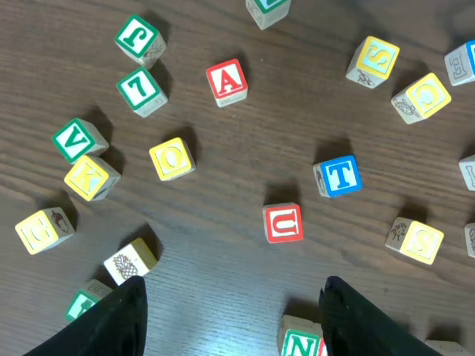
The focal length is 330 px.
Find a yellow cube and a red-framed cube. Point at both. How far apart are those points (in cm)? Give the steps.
Yellow cube: pixel (172, 159), depth ≈ 28.1 cm
Red-framed cube: pixel (225, 75), depth ≈ 27.9 cm
Offset in the image plane ≈ 8.5 cm
Depth offset = 28.1 - 27.9 = 0.2 cm
Distance = √(offset in the image plane² + depth offset²) = √(8.5² + 0.2²) = 8.5 cm
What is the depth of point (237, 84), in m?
0.28
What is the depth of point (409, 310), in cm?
30.5
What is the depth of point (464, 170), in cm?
29.7
